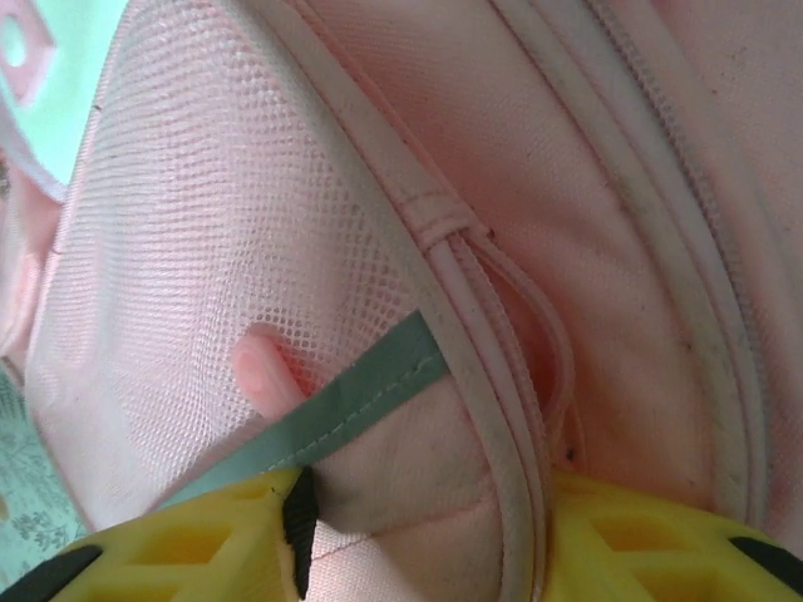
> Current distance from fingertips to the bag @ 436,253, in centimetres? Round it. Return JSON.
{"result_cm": 5}
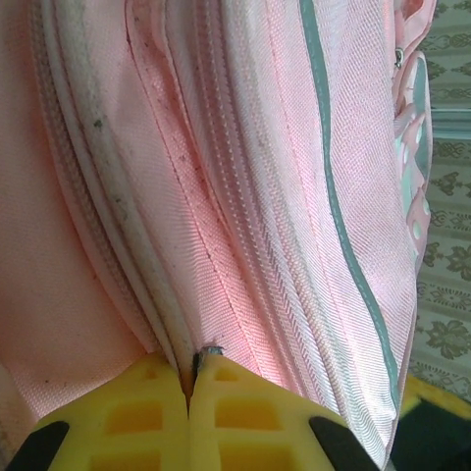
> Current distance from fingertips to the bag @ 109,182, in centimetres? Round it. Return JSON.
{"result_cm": 5}
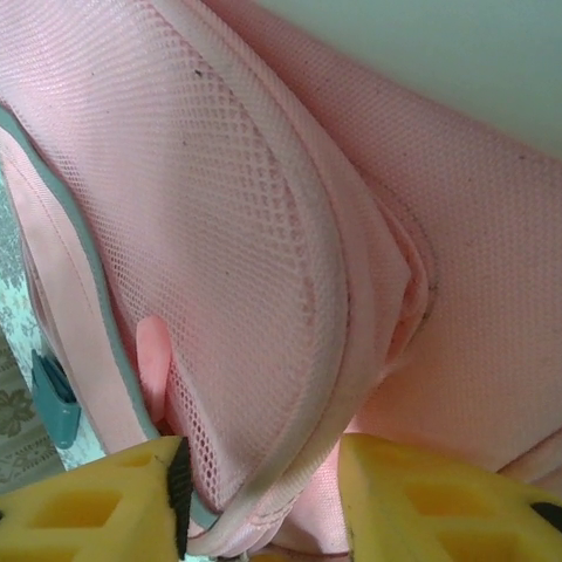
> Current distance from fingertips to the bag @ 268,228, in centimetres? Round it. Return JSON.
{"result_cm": 5}
